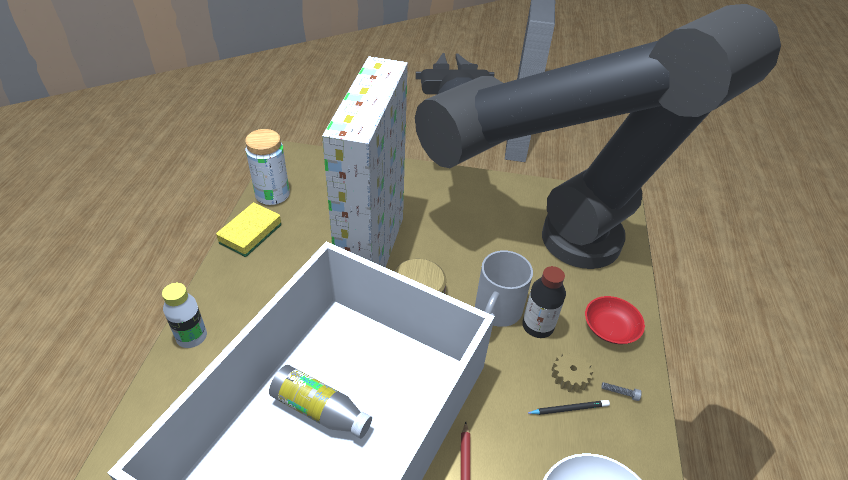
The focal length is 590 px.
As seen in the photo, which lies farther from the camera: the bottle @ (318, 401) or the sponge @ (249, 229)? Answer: the sponge
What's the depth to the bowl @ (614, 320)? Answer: 35.7 inches
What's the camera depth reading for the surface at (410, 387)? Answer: 31.9 inches
